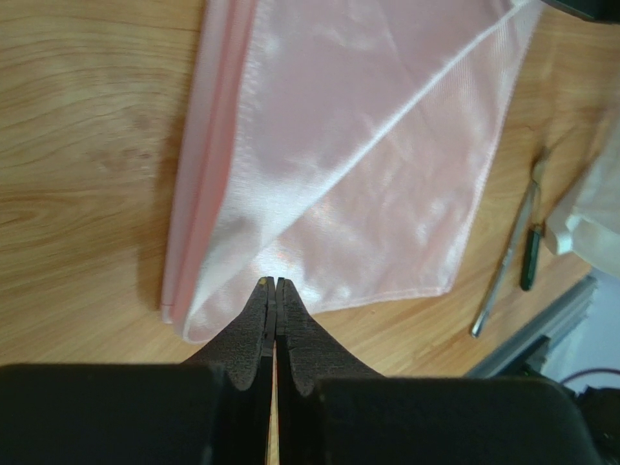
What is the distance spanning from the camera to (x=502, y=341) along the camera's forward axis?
49.9 centimetres

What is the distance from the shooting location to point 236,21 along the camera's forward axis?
15.2 cm

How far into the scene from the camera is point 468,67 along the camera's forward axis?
265 millimetres

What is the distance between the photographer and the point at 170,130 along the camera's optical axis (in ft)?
0.487

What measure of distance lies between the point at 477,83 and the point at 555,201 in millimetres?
247

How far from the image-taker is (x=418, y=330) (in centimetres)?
34.0

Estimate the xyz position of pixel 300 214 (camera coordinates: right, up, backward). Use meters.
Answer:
(-0.005, 0.008, -0.201)

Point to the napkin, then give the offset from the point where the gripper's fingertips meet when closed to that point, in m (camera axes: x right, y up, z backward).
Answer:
[363, 155], offset (0.040, 0.061, -0.073)

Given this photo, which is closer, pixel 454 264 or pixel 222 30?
pixel 222 30

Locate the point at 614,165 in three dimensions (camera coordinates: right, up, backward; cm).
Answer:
(30.3, 6.7, -44.0)

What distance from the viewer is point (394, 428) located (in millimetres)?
31

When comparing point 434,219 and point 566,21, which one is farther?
point 566,21

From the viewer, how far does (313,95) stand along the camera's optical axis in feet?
0.611

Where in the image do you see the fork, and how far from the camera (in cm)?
(506, 263), 41.6 cm

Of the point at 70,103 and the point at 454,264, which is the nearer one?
the point at 70,103

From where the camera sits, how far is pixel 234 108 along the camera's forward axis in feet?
0.525

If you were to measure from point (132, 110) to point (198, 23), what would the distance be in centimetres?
3.9

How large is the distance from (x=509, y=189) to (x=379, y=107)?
0.208 meters

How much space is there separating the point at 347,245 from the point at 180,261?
0.338ft
